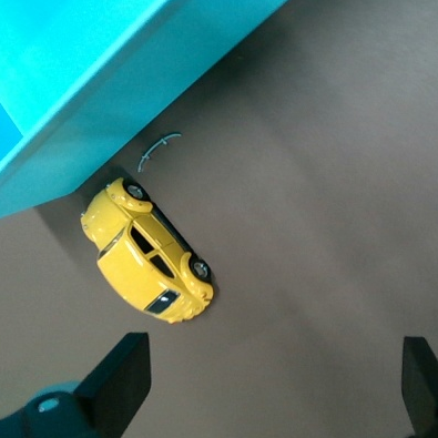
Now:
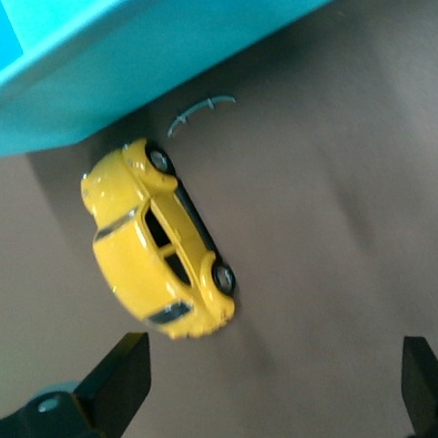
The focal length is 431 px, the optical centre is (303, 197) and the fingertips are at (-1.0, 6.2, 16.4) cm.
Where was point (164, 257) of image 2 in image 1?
[150, 259]
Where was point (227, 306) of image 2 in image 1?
[207, 290]
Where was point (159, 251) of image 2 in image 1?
[145, 256]
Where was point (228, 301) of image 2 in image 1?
[207, 286]
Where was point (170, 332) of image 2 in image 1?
[167, 317]
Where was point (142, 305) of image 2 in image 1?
[142, 300]
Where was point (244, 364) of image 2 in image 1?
[230, 333]
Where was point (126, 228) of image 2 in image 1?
[119, 244]
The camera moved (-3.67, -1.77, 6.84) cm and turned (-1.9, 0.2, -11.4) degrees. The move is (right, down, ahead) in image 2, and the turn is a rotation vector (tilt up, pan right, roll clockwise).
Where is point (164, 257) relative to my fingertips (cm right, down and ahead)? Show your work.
In image 1: (150, 259)
Lens distortion: small
Without the rotation = (150, 259) rotated by (1.9, -0.2, 11.4) degrees = (141, 213)
Disparity in y = 213 − 257 = -44 px
Pixels from centre = 213 − 197 = 16 px
Depth = (focal length × move down − pixels from centre × move ahead) / disparity = (431 × (-1.77) − 16 × 6.84) / (-44) = (-762.87 − 109.44) / (-44) = -872.31 / (-44) = 19.8 cm
Right of the camera = (x − centre x) × depth / focal length = (164 − 303) × 19.8 / 431 = -6.4 cm
Down from the camera = (y − centre y) × depth / focal length = (257 − 197) × 19.8 / 431 = 2.8 cm
Offset = (right, down, depth) − fingertips = (-6.4, 2.8, 19.8) − (-1.0, 6.2, 16.4) = (-5.4, -3.4, 3.4) cm
Between the fingers? no
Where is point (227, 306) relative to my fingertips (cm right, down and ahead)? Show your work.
In image 1: (207, 290)
Lens distortion: small
Without the rotation = (207, 290) rotated by (1.9, -0.2, 11.4) degrees = (191, 255)
Disparity in y = 255 − 306 = -51 px
Pixels from centre = 255 − 197 = 58 px
Depth = (focal length × move down − pixels from centre × move ahead) / disparity = (431 × (-1.77) − 58 × 6.84) / (-51) = (-762.87 − 396.72) / (-51) = -1159.59 / (-51) = 22.7 cm
Right of the camera = (x − centre x) × depth / focal length = (227 − 303) × 22.7 / 431 = -4.0 cm
Down from the camera = (y − centre y) × depth / focal length = (306 − 197) × 22.7 / 431 = 5.7 cm
Offset = (right, down, depth) − fingertips = (-4.0, 5.7, 22.7) − (-1.0, 6.2, 16.4) = (-3.0, -0.5, 6.3) cm
Between the fingers? no
